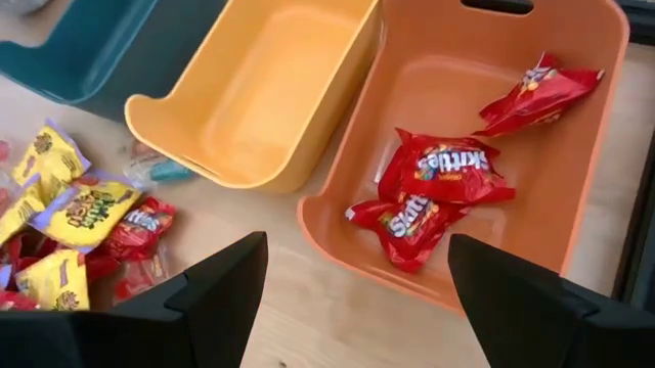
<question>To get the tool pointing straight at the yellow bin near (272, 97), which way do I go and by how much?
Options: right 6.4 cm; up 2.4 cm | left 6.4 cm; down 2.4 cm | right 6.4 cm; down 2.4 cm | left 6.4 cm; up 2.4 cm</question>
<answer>left 6.4 cm; up 2.4 cm</answer>
